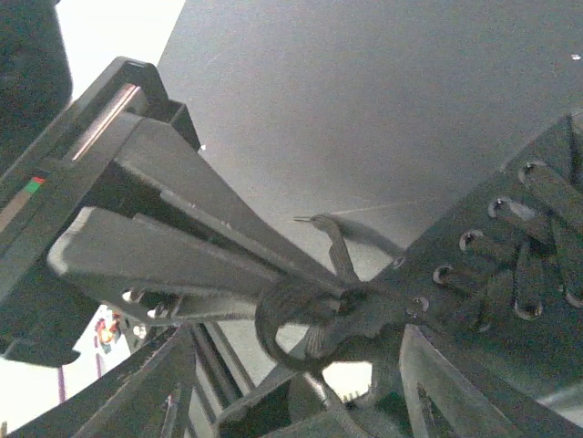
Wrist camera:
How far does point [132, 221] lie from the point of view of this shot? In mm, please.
It's 96 millimeters away.
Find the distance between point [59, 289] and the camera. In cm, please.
Maybe 10.0 centimeters.
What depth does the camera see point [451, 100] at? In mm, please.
Its depth is about 203 millimeters.
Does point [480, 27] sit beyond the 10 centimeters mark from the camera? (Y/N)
Y
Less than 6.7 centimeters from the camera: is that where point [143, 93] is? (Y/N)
N
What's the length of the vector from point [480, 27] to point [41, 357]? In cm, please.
Estimated: 25.6 centimeters.
